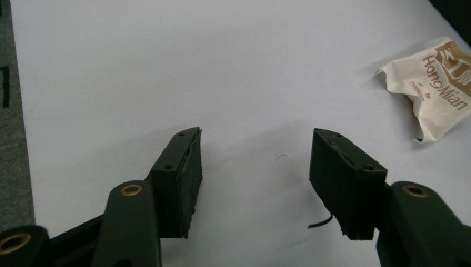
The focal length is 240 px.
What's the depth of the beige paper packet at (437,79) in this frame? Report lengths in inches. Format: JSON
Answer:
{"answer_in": 5.0}
